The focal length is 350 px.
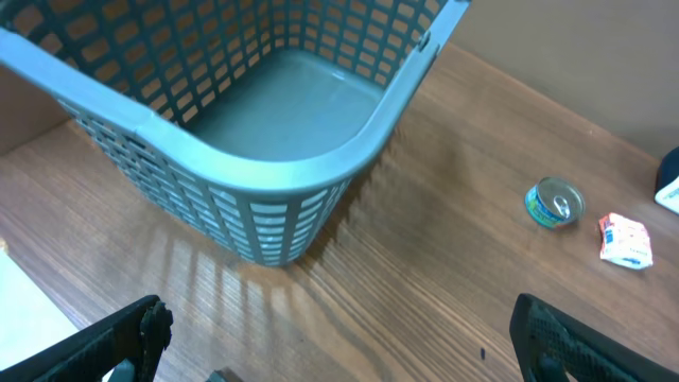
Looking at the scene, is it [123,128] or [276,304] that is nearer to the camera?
[123,128]

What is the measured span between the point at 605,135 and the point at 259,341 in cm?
71.8

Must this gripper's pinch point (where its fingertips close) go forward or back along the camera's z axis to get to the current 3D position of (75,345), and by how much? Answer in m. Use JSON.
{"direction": "back", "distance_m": 0.029}

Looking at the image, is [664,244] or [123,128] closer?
[123,128]

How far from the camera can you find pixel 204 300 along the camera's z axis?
39.2 cm

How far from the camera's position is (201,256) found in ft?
1.37

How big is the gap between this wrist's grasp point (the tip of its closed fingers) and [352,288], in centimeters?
34.2

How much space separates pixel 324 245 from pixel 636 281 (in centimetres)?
45.6

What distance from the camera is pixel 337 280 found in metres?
0.43

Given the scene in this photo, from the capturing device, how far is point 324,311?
1.332ft

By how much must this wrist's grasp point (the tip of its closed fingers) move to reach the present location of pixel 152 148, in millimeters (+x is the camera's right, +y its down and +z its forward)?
(-91, -55, 72)

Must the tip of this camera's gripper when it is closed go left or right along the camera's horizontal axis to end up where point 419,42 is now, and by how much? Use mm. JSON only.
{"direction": "right", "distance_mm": 56}

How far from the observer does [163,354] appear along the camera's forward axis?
0.36 m

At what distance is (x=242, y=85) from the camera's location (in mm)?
528

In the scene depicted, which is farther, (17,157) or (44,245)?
(17,157)

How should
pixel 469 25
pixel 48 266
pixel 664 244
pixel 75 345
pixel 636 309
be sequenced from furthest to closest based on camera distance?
pixel 469 25
pixel 664 244
pixel 636 309
pixel 48 266
pixel 75 345

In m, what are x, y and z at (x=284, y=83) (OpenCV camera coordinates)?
(-0.090, -0.175, 0.555)

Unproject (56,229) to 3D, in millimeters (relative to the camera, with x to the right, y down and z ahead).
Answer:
(-340, 46, 408)

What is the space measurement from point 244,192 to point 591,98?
753 millimetres

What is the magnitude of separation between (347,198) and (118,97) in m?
0.35

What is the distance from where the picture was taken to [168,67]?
39.3 centimetres

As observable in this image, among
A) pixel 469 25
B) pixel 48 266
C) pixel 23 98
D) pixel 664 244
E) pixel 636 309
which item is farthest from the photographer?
pixel 469 25

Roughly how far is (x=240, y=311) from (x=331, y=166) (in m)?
0.29

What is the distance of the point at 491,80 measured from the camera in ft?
2.28

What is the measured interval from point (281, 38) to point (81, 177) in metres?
0.36

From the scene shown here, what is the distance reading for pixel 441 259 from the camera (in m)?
0.47

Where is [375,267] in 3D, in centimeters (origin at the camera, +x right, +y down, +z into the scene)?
(4.4, 9.8, 44.4)
